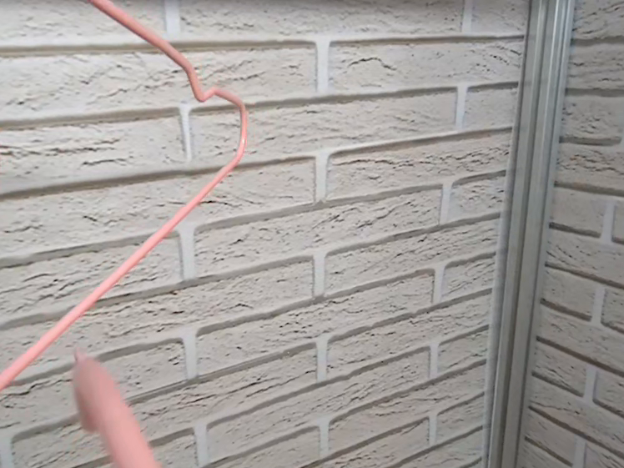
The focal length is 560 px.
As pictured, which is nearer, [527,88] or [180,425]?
[180,425]

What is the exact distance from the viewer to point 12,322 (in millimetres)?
419

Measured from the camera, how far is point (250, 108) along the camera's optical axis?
1.624ft

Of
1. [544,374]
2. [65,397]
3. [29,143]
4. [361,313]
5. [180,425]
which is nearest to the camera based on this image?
[29,143]

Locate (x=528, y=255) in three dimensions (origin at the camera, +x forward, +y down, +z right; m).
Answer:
(0.704, 0.028, 0.258)

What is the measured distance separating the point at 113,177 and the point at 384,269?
1.007 ft

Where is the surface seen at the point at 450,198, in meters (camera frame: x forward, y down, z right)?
(0.655, -0.034, 0.153)

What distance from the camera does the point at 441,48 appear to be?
60.1cm

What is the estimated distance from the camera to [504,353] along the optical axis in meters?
0.747

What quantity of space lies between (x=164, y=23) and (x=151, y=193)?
0.124 meters

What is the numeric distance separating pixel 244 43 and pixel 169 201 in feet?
0.453

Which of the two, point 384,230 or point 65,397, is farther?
point 384,230

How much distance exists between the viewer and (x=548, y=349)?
719 millimetres

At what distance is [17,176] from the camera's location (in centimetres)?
40.1

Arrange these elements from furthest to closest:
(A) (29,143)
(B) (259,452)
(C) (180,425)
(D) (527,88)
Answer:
(D) (527,88)
(B) (259,452)
(C) (180,425)
(A) (29,143)

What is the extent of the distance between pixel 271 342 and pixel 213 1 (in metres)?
0.296

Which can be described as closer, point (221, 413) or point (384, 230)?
point (221, 413)

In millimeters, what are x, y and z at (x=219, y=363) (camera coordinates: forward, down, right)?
(529, 119, -91)

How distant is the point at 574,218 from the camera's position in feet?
2.201

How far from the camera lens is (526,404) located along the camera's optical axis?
29.74 inches

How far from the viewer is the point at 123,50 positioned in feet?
1.393

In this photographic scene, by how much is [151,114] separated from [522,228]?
1.523 ft

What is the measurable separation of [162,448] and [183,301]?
13.7cm
